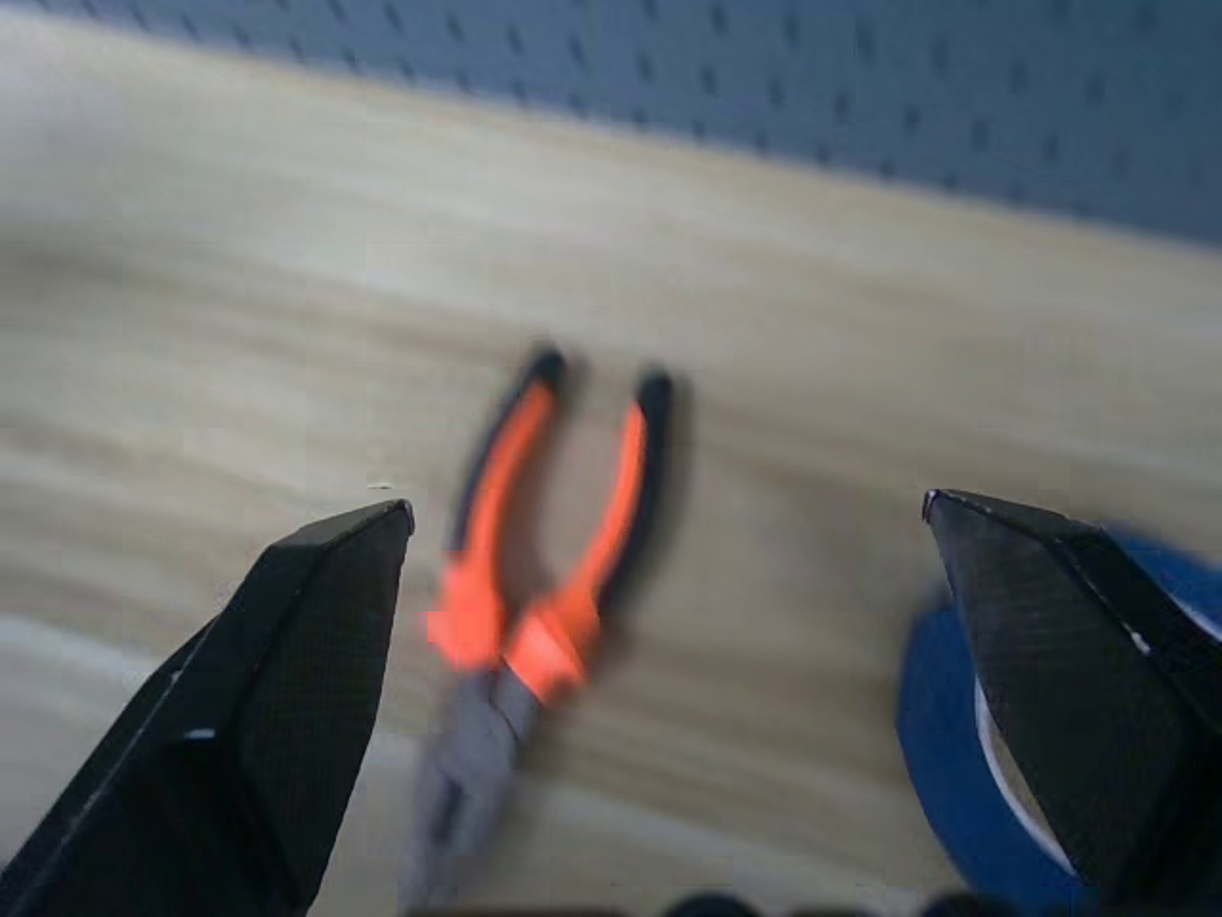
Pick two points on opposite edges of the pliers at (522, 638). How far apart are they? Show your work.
Real size ~ 4.2 cm
Opposite edges: (435, 609), (587, 660)
Size in the image = sqrt((587 - 435)**2 + (660 - 609)**2) = 160 px
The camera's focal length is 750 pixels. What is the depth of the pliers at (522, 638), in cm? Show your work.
Distance = focal length * real size / size in the image = 750 * 4.2 / 160 = 19.7 cm
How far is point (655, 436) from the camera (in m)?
0.224
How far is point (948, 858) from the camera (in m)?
0.182
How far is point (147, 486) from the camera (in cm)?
22.0
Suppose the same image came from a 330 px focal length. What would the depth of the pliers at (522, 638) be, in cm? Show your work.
Distance = focal length * real size / size in the image = 330 * 4.2 / 160 = 8.7 cm
